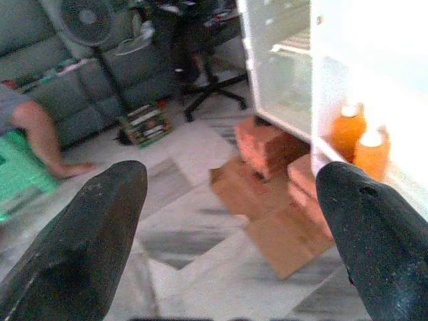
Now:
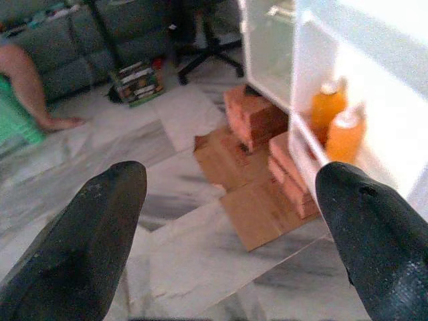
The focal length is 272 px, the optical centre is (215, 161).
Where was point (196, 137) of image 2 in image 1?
[211, 170]
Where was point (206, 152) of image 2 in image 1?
[223, 183]
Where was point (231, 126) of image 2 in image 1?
[244, 156]
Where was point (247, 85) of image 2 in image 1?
[256, 117]
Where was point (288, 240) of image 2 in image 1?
[320, 263]
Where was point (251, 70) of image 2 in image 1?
[259, 102]
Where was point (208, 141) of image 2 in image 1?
[224, 173]
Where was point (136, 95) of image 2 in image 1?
[146, 136]
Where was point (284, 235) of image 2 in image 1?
[315, 258]
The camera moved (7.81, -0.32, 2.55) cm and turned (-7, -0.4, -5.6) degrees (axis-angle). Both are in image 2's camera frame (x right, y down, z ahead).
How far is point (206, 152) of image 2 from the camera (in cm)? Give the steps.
Same point in image 1: (223, 183)
Lens distortion: small
Corrected for the turn = (223, 183) rotated by (7, 0.4, 5.6) degrees = (224, 151)
Disparity in x = 224 - 206 = 18 px
Pixels from centre = 224 - 215 = 9 px
Depth = (focal length * move right - pixels from centre * move ahead) / disparity = (272 * 7.81 - 9 * 2.55) / 18 = (2124.32 - 22.95) / 18 = 2101.37 / 18 = 116.7 cm
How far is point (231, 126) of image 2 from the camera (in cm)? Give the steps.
Same point in image 1: (244, 156)
Lens distortion: small
Corrected for the turn = (244, 156) rotated by (7, 0.4, 5.6) degrees = (248, 126)
Disparity in x = 248 - 231 = 17 px
Pixels from centre = 248 - 215 = 33 px
Depth = (focal length * move right - pixels from centre * move ahead) / disparity = (272 * 7.81 - 33 * 2.55) / 17 = (2124.32 - 84.15) / 17 = 2040.17 / 17 = 120.0 cm
